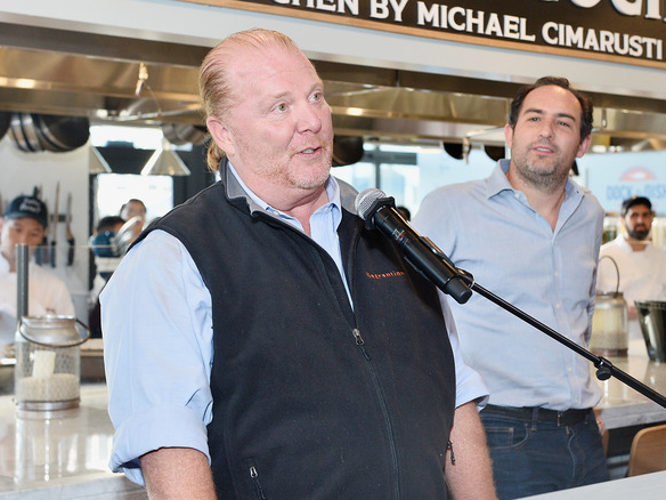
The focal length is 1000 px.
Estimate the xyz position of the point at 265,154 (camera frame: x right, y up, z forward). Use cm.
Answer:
(-10, 14, 145)

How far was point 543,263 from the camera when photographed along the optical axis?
2376 millimetres

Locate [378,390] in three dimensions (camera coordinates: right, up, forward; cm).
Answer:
(6, -19, 138)

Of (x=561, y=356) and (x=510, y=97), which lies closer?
(x=561, y=356)

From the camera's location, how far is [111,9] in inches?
87.3

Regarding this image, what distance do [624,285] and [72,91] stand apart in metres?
3.59

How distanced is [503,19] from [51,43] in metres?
1.23

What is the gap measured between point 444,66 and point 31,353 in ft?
4.53

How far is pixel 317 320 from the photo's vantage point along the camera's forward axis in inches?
54.3

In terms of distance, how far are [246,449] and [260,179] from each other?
0.39m

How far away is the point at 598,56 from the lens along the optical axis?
2967mm

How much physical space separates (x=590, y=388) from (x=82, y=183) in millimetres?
6317

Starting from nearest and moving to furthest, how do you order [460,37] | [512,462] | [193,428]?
[193,428] → [512,462] → [460,37]

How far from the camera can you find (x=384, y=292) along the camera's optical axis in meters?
1.49

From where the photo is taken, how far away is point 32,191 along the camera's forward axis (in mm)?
7793

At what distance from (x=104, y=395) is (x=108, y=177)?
18.9 feet

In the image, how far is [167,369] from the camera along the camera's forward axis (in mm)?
1289

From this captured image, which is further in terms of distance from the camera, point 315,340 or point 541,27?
point 541,27

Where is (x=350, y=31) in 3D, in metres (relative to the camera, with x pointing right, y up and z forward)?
(0.04, 0.55, 2.53)

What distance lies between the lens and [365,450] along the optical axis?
135cm

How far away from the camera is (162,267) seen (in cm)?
133

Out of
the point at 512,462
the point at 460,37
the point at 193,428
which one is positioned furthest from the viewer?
the point at 460,37

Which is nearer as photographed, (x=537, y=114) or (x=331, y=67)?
(x=537, y=114)
